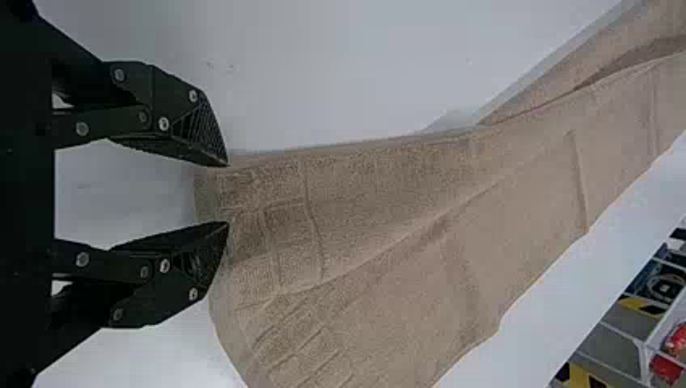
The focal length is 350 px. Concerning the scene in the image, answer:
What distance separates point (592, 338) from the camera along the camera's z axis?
6.613 feet

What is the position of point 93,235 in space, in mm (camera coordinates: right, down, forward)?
(-146, 25, 199)

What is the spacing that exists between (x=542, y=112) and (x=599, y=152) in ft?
0.452

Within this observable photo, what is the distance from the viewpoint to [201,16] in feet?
0.692

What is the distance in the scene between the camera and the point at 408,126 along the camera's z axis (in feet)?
0.997

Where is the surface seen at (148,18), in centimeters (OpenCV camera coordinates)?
(-11.4, -9.9, 19.8)

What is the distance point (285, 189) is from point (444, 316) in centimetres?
21.1

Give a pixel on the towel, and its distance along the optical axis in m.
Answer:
(364,219), 0.284 m

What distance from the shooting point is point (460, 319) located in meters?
0.362

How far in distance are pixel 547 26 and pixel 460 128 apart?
0.165 metres

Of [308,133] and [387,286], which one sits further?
[387,286]

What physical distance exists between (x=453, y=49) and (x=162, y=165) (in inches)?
10.14

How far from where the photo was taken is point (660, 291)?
7.037ft

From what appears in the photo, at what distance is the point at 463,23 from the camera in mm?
316

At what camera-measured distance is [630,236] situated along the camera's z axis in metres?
0.537

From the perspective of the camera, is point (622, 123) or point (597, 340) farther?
point (597, 340)

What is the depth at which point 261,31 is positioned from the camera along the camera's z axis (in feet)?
0.751
